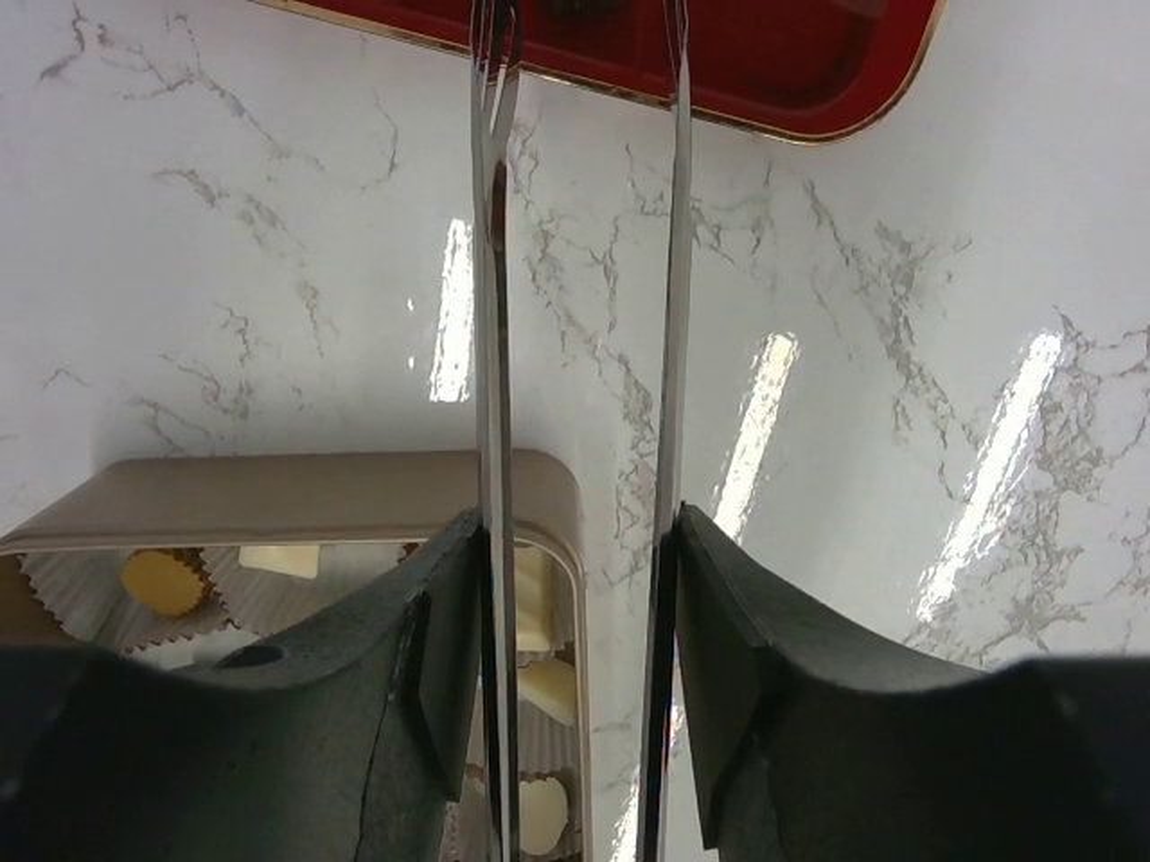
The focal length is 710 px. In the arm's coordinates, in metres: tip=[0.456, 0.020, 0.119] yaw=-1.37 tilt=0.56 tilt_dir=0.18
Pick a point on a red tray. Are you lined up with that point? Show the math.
Red tray: at (796, 70)
Spot straight below the gripper: (577, 391)
Gap right in the image ≈ 0.066 m
Gap up in the image ≈ 0.101 m
Image right, in the arm's axes = (cos(yaw), sin(yaw)) = (cos(-1.37), sin(-1.37)) = (0.199, -0.980)
Image up, in the arm's axes = (-sin(yaw), cos(yaw)) = (0.980, 0.199)
Move = gap right × image right + gap up × image up = 0.066 × (0.199, -0.980) + 0.101 × (0.980, 0.199) = (0.112, -0.045) m
Target = tip + move = (0.456, 0.020) + (0.112, -0.045) = (0.568, -0.025) m
Length of the move = √(0.112² + (-0.045)²) = 0.121 m
Lined up (within 0.02 m)? 0.121 ≥ 0.02, so no
